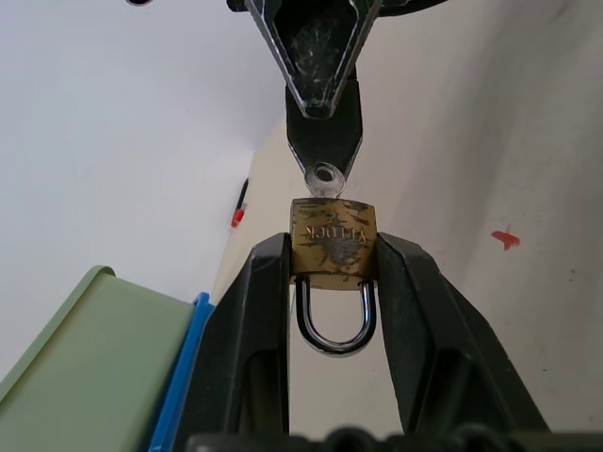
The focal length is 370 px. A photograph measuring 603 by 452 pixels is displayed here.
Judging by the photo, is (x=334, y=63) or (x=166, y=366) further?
(x=166, y=366)

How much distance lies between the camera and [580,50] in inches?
6.70

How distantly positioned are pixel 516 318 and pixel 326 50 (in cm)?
12.6

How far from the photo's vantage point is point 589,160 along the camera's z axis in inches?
5.69

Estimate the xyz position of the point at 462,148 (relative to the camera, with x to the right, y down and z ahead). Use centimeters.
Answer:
(9.4, -4.6, 21.7)

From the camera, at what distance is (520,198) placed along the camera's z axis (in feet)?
0.55

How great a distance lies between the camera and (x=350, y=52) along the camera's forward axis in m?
0.08

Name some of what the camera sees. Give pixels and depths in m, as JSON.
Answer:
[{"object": "small silvery key", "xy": [324, 177], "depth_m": 0.109}, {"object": "brass padlock", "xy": [332, 243], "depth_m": 0.093}]

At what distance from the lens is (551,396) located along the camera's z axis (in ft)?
0.40

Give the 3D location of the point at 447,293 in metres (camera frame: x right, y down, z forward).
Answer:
(0.027, 0.012, 0.069)

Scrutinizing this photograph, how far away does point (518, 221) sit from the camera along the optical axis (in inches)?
6.38

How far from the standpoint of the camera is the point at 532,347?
134 mm

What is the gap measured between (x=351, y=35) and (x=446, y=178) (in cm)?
15.7

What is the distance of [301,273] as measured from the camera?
0.300 feet

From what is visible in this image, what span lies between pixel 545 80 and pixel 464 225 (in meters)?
0.08

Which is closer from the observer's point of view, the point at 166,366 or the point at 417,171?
the point at 417,171

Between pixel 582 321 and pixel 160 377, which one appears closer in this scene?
pixel 582 321

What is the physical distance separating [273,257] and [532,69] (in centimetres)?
19.2
